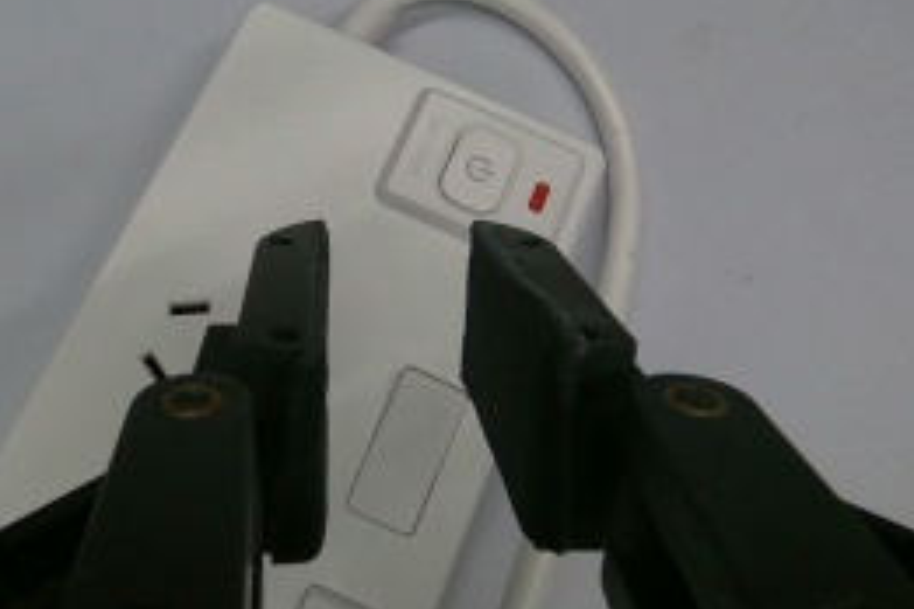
Slicing the image top to bottom at a point between the white power strip and the power button @ x=485, y=159, would the white power strip be in the right or left half?
Answer: Left
When swapping the power button @ x=485, y=159 and the white power strip, which object travels toward the left of the frame: the white power strip or the power button @ x=485, y=159?
Answer: The power button
